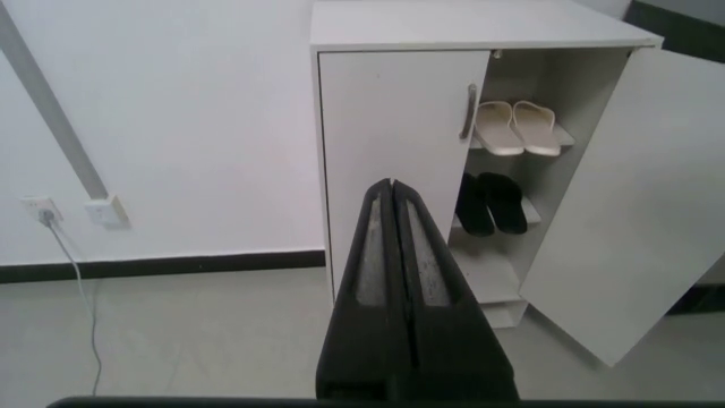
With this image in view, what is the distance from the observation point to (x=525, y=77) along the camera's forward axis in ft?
2.933

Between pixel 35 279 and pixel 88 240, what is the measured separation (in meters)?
0.276

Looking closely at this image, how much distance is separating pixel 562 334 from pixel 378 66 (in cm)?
98.2

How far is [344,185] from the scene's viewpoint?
0.674 metres

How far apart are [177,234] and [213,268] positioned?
165 millimetres

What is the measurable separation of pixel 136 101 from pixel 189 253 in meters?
0.509

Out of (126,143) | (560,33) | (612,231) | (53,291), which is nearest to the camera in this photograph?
(560,33)

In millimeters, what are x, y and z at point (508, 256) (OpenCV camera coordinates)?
(436, 138, 1094)

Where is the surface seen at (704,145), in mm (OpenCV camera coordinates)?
(523, -98, 557)

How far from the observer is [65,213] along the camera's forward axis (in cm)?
103.5

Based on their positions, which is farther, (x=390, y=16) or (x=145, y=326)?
(x=145, y=326)

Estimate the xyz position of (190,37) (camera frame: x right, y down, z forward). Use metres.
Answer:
(-0.354, -0.359, 0.767)

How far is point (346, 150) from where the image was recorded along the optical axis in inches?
24.62

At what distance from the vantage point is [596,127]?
68.2cm

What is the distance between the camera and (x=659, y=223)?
0.647 m

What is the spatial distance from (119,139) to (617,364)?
145.1 cm

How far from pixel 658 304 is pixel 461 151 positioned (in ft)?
1.587

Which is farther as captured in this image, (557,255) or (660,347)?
(660,347)

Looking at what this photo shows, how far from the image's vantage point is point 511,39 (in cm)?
54.0

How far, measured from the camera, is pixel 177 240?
1.135 m

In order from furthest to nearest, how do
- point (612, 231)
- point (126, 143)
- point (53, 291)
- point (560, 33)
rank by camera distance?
point (53, 291)
point (126, 143)
point (612, 231)
point (560, 33)

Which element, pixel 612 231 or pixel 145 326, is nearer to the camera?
pixel 612 231

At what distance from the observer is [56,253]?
3.711 feet
